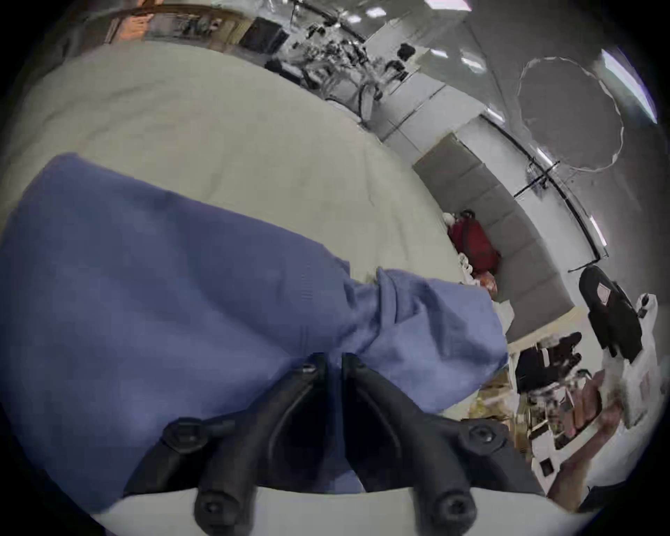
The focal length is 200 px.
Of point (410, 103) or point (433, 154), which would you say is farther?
point (410, 103)

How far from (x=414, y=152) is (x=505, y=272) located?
2.448 meters

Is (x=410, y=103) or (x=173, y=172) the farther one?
(x=410, y=103)

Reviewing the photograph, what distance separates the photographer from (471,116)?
164.4 cm

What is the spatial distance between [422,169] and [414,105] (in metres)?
2.640

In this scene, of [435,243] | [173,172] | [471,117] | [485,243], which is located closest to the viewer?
[173,172]

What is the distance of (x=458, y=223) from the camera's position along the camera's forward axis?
0.688m

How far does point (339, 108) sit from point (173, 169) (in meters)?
2.497

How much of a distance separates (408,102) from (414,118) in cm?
49.8

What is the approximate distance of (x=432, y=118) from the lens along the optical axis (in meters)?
2.128

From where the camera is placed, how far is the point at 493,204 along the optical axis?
68.3 cm

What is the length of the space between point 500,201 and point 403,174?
0.484 metres

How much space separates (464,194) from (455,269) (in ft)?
1.929

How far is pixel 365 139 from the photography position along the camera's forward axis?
59.5cm

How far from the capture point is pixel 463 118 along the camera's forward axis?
1.734 m

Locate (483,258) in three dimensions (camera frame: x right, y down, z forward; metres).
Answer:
(0.553, -0.040, 0.611)

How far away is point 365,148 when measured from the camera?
0.519 metres

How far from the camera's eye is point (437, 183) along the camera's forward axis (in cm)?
93.5

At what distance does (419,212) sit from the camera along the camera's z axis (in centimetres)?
49.4

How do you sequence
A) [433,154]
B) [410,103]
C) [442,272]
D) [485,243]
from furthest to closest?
[410,103] → [433,154] → [485,243] → [442,272]

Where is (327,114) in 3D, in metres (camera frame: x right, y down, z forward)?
(-0.026, -0.473, 0.492)

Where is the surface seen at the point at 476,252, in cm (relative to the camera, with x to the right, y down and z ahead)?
(52.3, -6.0, 61.5)

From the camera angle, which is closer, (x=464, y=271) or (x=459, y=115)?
(x=464, y=271)
